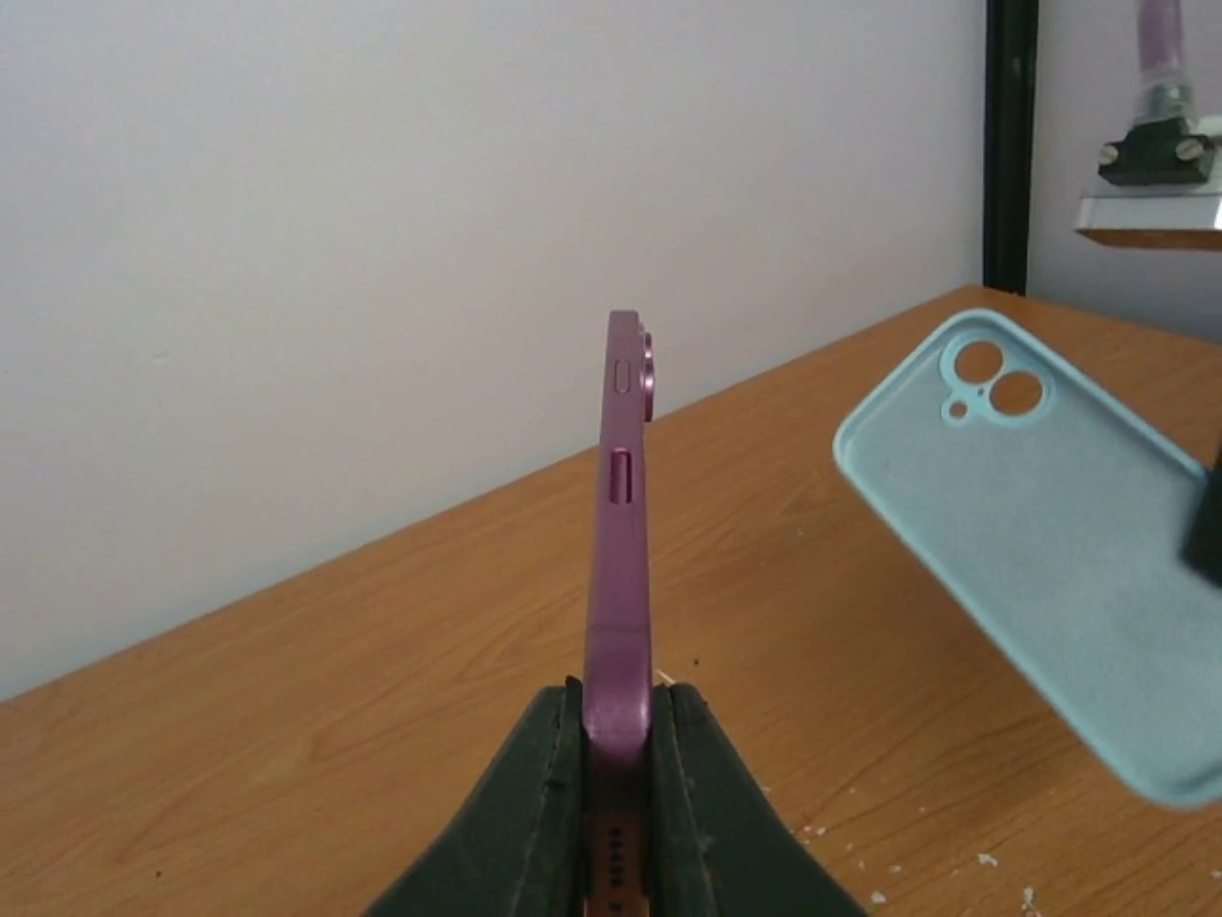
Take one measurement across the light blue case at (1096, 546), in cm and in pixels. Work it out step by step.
Physical size ≈ 7.6 cm
Opposite edges: (995, 640), (1192, 459)
Size in the image = √((1192 − 995)² + (640 − 459)²) = 268 px
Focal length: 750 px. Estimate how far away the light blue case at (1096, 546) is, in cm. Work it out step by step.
Distance from the camera = focal length × physical size ÷ size in the image = 750 × 7.6 ÷ 268 = 21.3 cm
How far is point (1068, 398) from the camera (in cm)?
22.7
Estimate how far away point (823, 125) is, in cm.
62.0
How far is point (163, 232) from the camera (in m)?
0.472
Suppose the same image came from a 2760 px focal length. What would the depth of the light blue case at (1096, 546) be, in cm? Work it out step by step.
Distance from the camera = focal length × physical size ÷ size in the image = 2760 × 7.6 ÷ 268 = 78.3 cm
